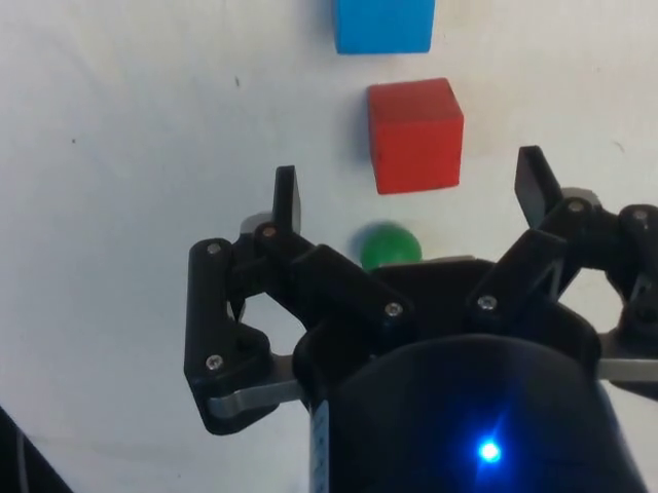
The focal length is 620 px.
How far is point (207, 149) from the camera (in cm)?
40.9
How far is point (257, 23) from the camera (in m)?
0.357
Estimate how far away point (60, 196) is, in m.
0.428
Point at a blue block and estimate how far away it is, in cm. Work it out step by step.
Location: (371, 26)
Edges: (334, 27), (432, 27)
Apparent size = 432 − 334 = 98 px
True size ≈ 4.9 cm
Depth = focal length × true size ÷ apparent size = 620 × 4.9 ÷ 98 = 31.0 cm
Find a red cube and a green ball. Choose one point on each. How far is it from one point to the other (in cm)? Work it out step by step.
Red cube: at (416, 117), depth ≈ 35.4 cm
Green ball: at (389, 243), depth ≈ 43.6 cm
Difference in the image plane ≈ 7.0 cm
Depth difference = 43.6 − 35.4 = 8.2 cm
Distance = √(difference in the image plane² + depth difference²) = √(7.0² + 8.2²) = 10.8 cm
